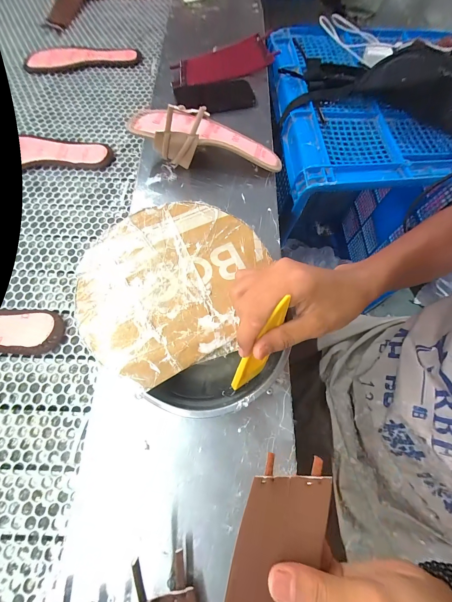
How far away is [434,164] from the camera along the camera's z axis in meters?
0.484

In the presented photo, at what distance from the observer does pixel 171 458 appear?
293 millimetres

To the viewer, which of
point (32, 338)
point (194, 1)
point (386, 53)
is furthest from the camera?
point (194, 1)

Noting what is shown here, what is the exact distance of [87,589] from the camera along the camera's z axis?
260mm

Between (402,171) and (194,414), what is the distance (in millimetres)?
550

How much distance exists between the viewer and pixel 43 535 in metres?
0.286

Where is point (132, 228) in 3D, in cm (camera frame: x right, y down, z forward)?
(-11.6, -9.0, 32.0)

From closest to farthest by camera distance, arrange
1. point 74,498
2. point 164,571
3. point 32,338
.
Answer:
point 164,571 < point 74,498 < point 32,338

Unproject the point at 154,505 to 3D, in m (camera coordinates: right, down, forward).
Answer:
(-0.078, 0.223, 0.280)

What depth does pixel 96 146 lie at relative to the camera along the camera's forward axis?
0.492m

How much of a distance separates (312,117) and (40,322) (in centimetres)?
61.2

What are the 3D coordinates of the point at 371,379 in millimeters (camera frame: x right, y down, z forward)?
(211, 115, 373)

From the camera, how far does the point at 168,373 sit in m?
0.264

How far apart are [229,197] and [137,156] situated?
0.210 meters

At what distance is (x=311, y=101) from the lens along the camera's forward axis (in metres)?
0.523

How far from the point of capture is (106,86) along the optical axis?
56.1cm

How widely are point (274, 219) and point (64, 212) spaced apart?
14.09 inches

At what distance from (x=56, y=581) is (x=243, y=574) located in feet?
0.795

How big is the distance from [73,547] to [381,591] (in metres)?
0.302

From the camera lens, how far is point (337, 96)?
21.15 inches

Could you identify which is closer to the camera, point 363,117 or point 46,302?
point 46,302

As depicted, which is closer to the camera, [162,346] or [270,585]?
[270,585]

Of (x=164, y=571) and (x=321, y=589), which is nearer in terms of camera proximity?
(x=321, y=589)
